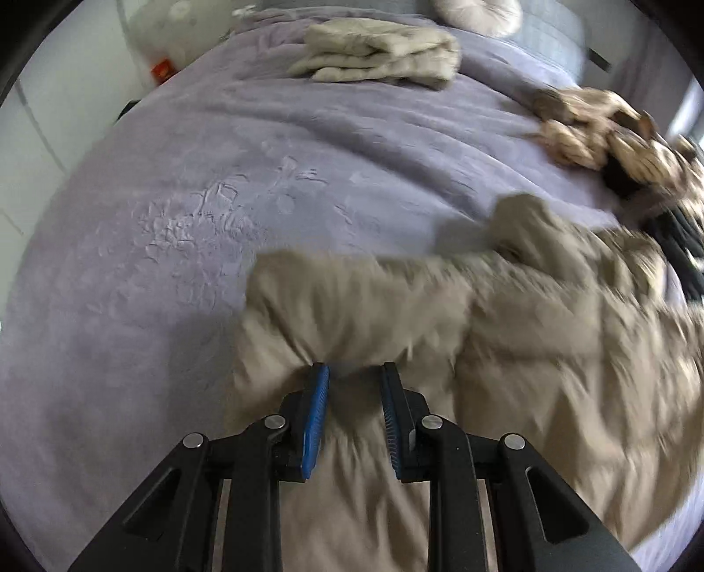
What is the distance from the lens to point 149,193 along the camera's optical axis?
25.1cm

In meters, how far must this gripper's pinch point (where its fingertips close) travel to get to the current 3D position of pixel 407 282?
0.05

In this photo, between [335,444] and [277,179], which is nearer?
[335,444]

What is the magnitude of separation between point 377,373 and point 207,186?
0.895 feet

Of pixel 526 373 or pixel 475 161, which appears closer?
pixel 526 373

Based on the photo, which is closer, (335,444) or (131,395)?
(335,444)

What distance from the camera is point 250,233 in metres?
0.22

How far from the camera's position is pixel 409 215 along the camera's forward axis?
0.24m

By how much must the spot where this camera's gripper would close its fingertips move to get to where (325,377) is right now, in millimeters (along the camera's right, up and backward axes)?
(-12, 2, 21)

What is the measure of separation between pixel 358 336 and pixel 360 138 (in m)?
0.26

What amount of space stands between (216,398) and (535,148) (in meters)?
0.53

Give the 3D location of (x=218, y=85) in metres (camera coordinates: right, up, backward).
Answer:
(-0.310, 0.488, -0.412)

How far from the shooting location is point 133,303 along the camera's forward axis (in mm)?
188

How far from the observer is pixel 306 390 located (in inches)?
3.70

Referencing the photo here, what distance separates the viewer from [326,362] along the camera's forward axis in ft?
0.39

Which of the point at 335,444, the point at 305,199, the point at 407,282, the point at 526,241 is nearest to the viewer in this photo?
the point at 335,444

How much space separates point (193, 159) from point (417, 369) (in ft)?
1.19

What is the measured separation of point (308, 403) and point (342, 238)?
15.9 cm

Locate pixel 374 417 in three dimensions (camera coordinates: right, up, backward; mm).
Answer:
(10, -55, -118)

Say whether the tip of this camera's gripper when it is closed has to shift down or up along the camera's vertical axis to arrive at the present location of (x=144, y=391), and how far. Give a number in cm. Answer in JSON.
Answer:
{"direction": "down", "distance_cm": 3.9}

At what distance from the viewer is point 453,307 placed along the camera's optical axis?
0.446 ft

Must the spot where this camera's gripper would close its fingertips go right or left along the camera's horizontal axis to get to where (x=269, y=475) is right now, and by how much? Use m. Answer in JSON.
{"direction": "left", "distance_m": 0.021}

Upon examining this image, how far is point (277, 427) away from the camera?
0.07 metres

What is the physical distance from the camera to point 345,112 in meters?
0.32

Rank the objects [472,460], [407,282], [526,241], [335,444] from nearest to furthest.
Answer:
[472,460] → [335,444] → [407,282] → [526,241]

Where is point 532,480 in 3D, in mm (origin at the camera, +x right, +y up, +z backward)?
(50, -51, -50)

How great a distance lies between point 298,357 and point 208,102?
21.51 inches
